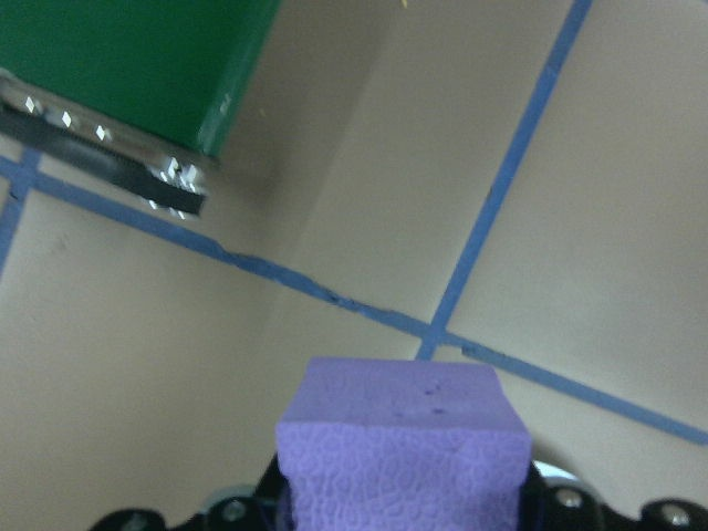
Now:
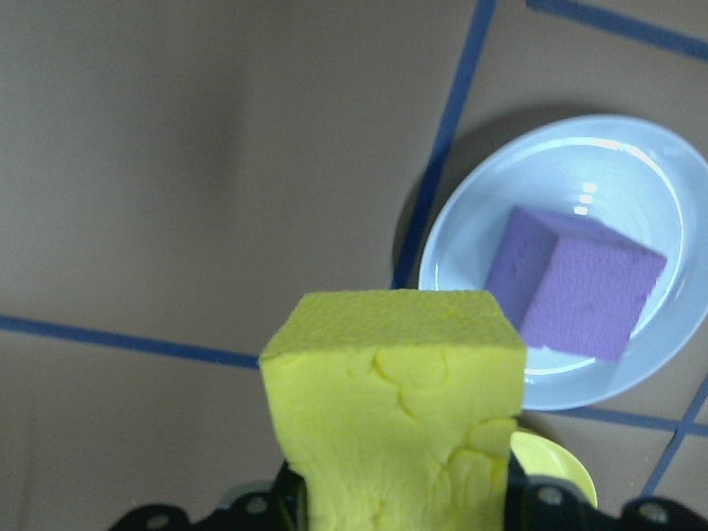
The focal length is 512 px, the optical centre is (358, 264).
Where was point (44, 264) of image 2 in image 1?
out of view
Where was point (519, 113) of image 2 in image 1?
hidden
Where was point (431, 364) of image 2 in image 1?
moved
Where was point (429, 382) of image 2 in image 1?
moved
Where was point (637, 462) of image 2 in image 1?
out of view
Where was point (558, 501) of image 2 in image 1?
on the gripper
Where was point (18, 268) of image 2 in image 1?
out of view
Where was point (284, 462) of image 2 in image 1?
on the gripper
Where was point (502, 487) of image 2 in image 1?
on the gripper
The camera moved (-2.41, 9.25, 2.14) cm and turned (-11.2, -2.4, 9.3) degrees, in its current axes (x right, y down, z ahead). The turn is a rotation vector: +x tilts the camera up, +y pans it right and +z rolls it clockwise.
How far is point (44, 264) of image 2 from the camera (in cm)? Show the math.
Match in image 1: out of view, so can't triangulate
Estimated depth ≈ 28.9 cm
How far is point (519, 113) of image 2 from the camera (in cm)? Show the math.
Match in image 1: hidden, so can't triangulate
Estimated depth ≈ 28.1 cm
